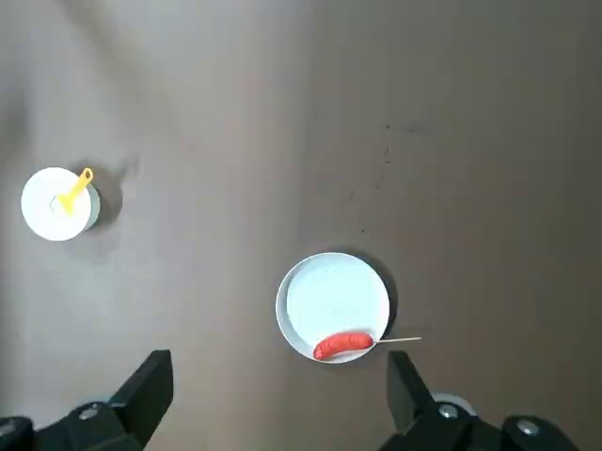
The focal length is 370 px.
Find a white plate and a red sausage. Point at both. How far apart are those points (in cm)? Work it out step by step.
White plate: at (331, 293), depth ≈ 60.4 cm
Red sausage: at (341, 342), depth ≈ 58.7 cm
Difference across the image ≈ 7.8 cm
Depth difference = 60.4 - 58.7 = 1.7 cm
Total distance = sqrt(difference across the image^2 + depth difference^2) = sqrt(7.8^2 + 1.7^2) = 8.0 cm
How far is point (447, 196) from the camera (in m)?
0.585
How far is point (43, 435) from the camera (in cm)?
9.5
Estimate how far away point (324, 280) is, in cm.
60.4
